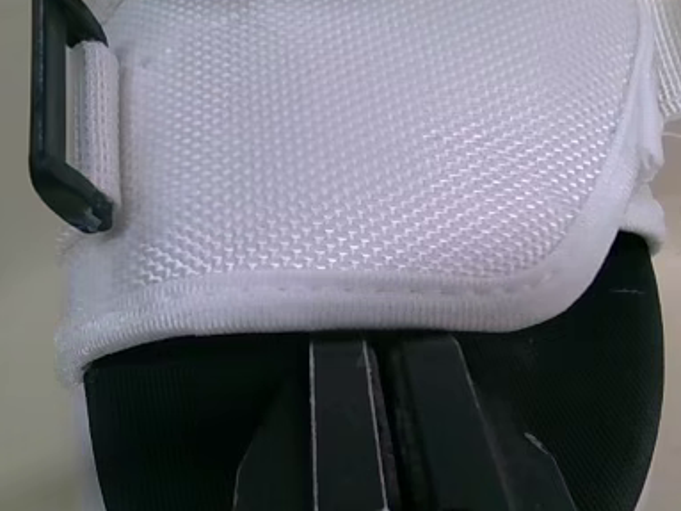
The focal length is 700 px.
Camera-to-spot at pixel (x=242, y=232) range? Roughly is fine. Answer in a sentence. Answer: Looking through the camera, the spot at pixel (x=242, y=232) is about 3 inches away.
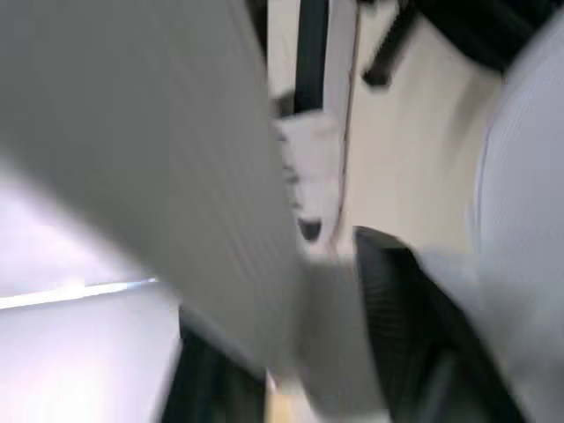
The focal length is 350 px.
Camera-to-spot at pixel (x=88, y=15) range? Roughly is fine. Answer in a sentence. Answer: Looking through the camera, the spot at pixel (x=88, y=15) is about 3 inches away.
